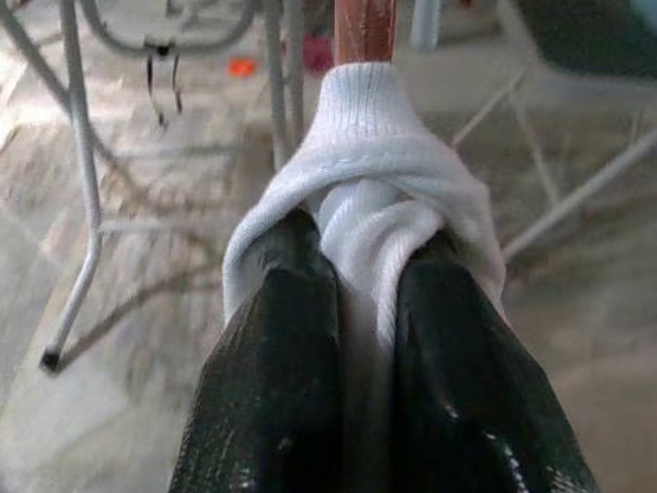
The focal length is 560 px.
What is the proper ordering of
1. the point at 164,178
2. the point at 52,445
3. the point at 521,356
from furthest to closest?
the point at 164,178 → the point at 52,445 → the point at 521,356

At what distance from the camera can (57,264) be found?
108.2cm

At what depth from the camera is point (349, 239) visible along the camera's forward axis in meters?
0.08

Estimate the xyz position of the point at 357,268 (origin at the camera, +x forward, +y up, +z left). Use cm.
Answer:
(7.6, -0.3, -0.4)

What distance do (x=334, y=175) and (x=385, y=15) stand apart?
1.33 inches

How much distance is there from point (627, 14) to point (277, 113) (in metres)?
0.60

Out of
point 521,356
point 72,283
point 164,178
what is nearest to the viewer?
point 521,356

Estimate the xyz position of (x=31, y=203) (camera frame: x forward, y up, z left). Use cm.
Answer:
(119.4, 9.3, 64.4)

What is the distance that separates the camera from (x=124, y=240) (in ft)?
3.69

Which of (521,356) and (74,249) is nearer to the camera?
(521,356)

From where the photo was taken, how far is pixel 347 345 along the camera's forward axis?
0.240 feet

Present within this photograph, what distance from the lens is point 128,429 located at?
34.29 inches

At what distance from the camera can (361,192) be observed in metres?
0.08

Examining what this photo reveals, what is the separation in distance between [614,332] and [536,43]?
1.604 ft

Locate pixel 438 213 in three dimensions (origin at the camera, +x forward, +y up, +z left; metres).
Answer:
(0.081, 0.005, -0.016)

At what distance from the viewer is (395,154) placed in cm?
8.0

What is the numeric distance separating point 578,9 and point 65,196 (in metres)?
1.07

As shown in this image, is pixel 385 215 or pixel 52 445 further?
pixel 52 445

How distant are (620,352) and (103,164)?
1.11 meters

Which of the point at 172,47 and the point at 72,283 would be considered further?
the point at 72,283

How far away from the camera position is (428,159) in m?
0.08

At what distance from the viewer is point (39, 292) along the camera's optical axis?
103.6cm
